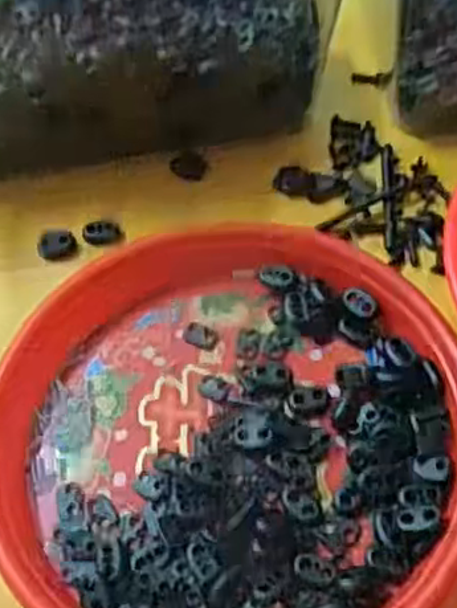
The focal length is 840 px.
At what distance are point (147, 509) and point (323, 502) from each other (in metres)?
0.08

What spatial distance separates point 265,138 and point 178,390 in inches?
7.19

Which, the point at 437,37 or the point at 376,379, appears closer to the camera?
the point at 376,379

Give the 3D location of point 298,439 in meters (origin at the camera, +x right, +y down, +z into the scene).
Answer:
(0.035, 0.066, 0.409)

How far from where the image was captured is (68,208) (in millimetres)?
522

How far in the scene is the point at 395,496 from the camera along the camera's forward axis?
1.272 ft

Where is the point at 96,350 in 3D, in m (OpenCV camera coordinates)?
(-0.072, 0.025, 0.456)

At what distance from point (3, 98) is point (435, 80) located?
25.2cm

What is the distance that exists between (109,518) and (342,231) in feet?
0.69

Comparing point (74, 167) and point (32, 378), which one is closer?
point (32, 378)

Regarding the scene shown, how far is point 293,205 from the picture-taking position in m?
0.50

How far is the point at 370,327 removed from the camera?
441 mm

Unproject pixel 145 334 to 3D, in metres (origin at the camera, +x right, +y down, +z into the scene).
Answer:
(-0.045, 0.017, 0.458)

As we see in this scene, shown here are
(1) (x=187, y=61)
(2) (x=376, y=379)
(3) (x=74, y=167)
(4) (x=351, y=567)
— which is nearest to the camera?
(4) (x=351, y=567)

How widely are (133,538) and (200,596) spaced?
44 mm

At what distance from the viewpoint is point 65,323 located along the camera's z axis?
0.44m

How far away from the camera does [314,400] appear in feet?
1.39

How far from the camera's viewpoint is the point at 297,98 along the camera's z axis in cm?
52.8

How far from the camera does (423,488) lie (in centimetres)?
38.6

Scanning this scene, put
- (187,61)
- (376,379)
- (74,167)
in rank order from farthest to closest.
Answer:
(74,167) > (187,61) > (376,379)

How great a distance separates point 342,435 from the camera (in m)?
0.41

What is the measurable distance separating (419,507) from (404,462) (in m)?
0.03

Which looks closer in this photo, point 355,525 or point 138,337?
point 355,525
